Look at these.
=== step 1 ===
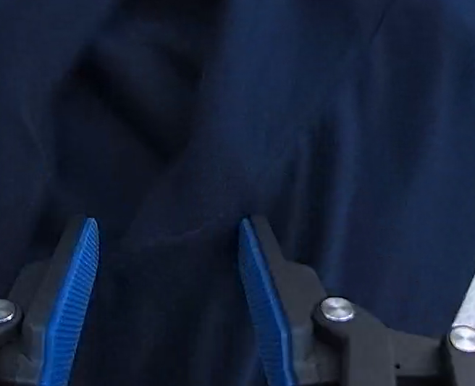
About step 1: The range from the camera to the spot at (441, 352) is eight centimetres.
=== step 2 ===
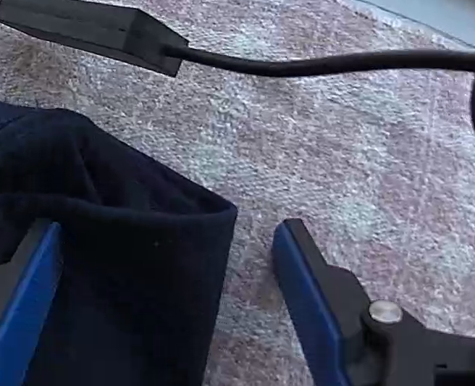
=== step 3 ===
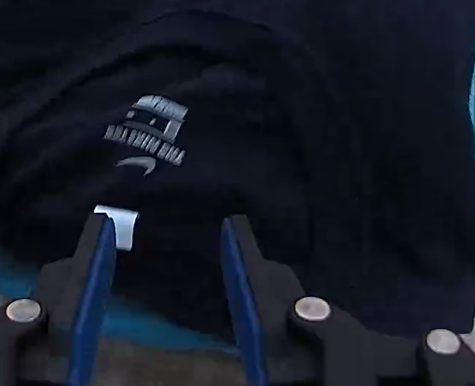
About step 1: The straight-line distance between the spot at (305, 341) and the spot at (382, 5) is eleven centimetres.
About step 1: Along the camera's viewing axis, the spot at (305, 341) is eight centimetres out.
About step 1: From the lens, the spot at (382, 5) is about fourteen centimetres away.
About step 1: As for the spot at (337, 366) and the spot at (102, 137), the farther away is the spot at (102, 137).
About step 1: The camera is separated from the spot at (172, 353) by thirteen centimetres.
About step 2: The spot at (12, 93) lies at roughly thirteen centimetres from the camera.
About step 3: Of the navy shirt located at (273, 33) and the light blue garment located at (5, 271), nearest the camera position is the navy shirt.
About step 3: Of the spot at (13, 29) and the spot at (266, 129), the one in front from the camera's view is the spot at (266, 129).
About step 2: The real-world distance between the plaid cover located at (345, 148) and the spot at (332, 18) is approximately five centimetres.
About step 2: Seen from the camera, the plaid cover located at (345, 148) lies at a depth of thirteen centimetres.
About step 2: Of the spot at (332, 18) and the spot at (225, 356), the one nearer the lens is the spot at (225, 356).
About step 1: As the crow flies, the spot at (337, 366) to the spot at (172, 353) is seven centimetres.
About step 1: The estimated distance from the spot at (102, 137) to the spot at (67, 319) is seven centimetres.
